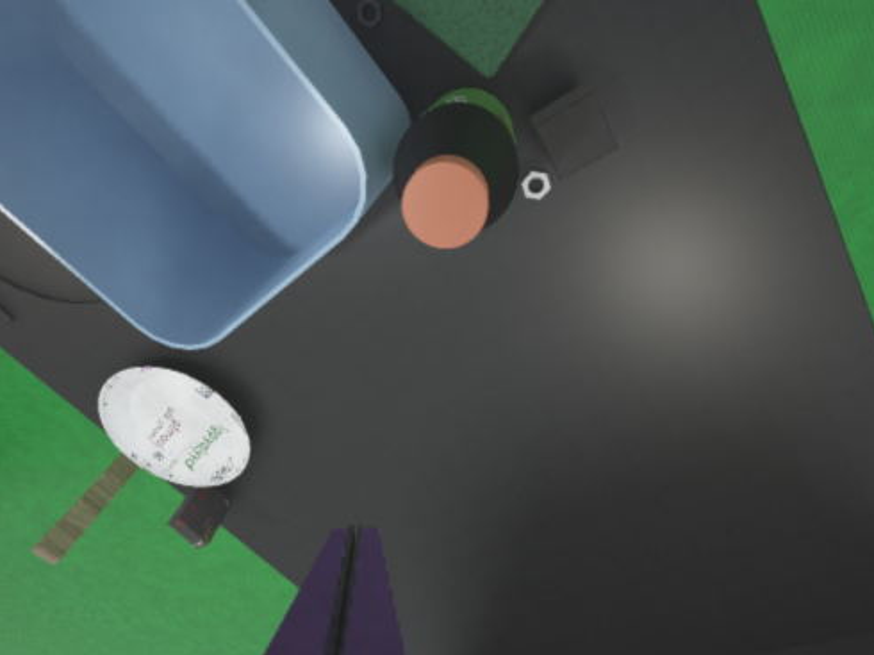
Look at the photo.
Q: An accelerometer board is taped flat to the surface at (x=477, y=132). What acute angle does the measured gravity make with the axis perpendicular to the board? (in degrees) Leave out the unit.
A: 66
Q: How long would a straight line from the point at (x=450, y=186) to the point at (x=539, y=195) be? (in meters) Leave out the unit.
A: 0.168
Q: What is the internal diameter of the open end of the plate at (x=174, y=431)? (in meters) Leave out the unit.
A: 0.140
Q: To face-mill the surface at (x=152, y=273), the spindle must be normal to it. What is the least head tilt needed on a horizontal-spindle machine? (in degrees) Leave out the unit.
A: 0
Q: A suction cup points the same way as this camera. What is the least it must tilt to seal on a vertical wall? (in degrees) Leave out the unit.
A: 60
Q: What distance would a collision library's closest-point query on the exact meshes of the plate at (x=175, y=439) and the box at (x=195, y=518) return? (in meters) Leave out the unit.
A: 0.009
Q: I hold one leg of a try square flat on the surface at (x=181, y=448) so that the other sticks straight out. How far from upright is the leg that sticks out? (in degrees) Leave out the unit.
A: 1
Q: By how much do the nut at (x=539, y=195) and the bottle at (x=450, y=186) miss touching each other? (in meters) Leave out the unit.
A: 0.017
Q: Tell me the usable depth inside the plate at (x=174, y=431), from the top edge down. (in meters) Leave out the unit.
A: 0.014
